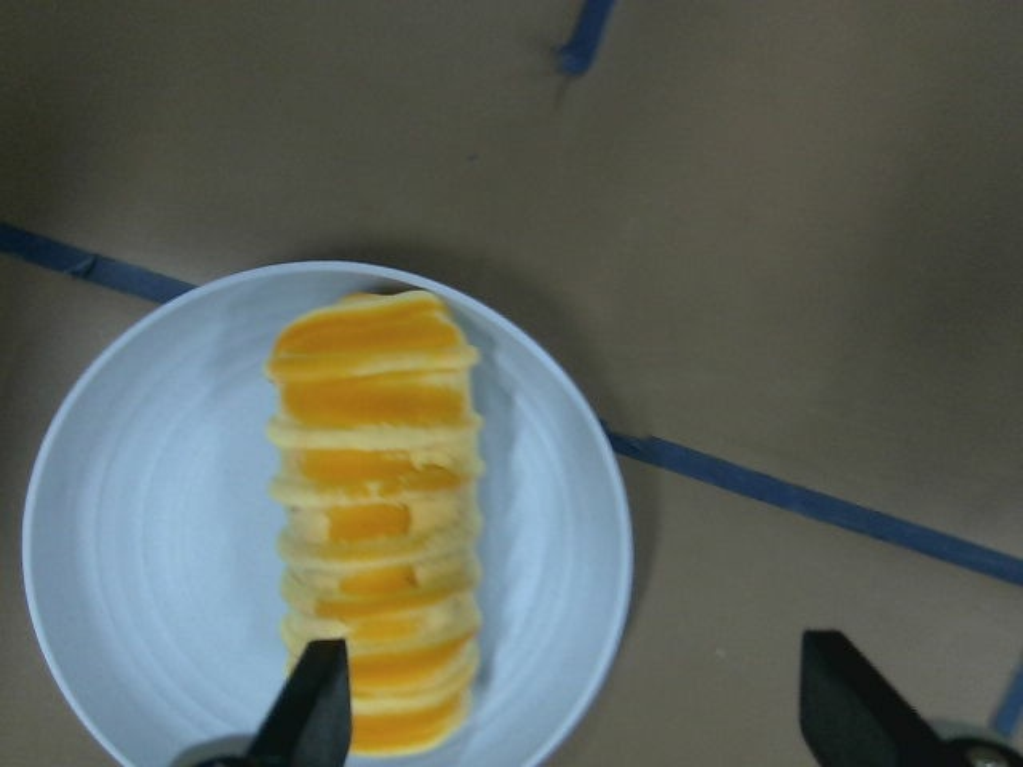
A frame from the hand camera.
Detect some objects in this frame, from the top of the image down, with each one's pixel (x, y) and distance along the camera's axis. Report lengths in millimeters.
1. yellow orange pastry: [376, 425]; 218 mm
2. white plate: [152, 568]; 262 mm

